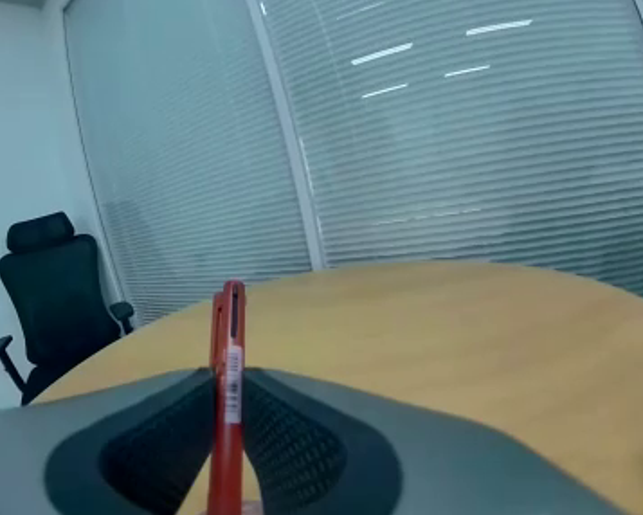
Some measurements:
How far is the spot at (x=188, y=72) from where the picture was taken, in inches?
It's about 28.7 inches away.
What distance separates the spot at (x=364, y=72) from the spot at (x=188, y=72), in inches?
I get 23.2 inches.
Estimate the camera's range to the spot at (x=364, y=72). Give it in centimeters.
It's about 64.5 centimeters away.
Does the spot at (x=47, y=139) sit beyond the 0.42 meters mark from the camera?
Yep.
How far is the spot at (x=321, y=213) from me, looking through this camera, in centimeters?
I'd say 80.1 centimeters.
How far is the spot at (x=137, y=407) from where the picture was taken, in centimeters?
Roughly 6.1 centimeters.
